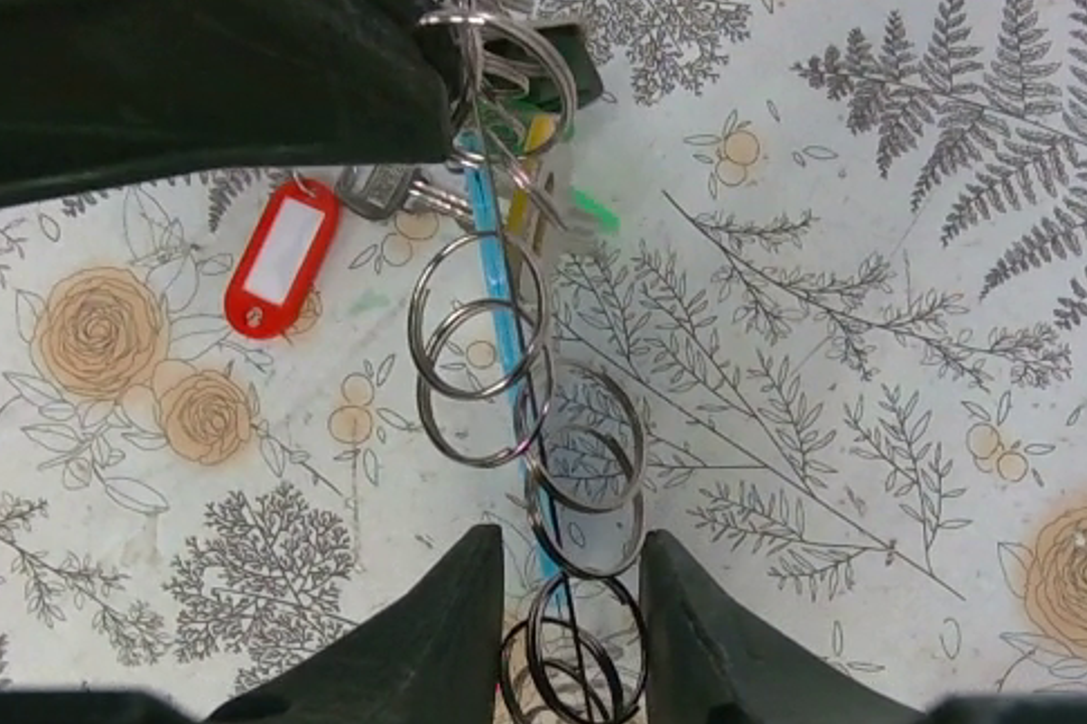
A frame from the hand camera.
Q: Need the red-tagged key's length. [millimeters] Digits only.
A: 48
